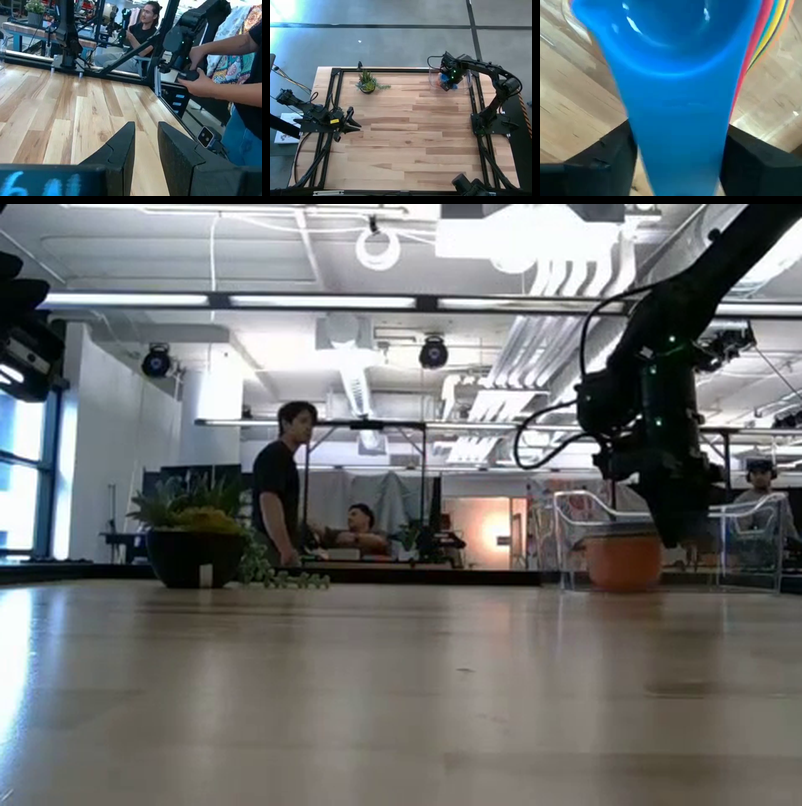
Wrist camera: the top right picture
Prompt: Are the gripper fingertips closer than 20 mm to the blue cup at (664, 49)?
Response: no

